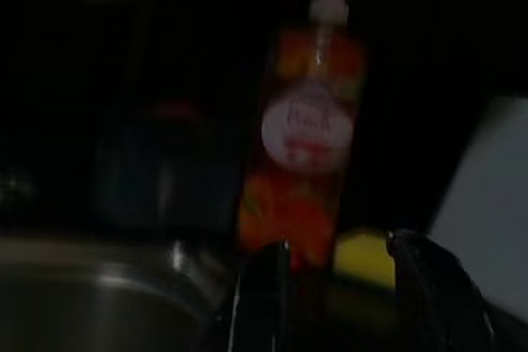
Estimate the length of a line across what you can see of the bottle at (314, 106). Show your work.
Physical span ~ 8.5 cm
Endpoints: (261, 96), (355, 114)
Span in pixels = sqrt((355 - 261)**2 + (114 - 96)**2) = 96 px
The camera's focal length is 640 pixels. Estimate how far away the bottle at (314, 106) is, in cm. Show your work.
Distance from the camera = focal length * physical span / span in pixels = 640 * 8.5 / 96 = 56.7 cm
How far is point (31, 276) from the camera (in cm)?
53.4
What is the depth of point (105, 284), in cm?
55.5
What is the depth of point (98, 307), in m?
0.554
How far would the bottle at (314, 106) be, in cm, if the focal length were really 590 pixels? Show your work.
Distance from the camera = focal length * physical span / span in pixels = 590 * 8.5 / 96 = 52.2 cm
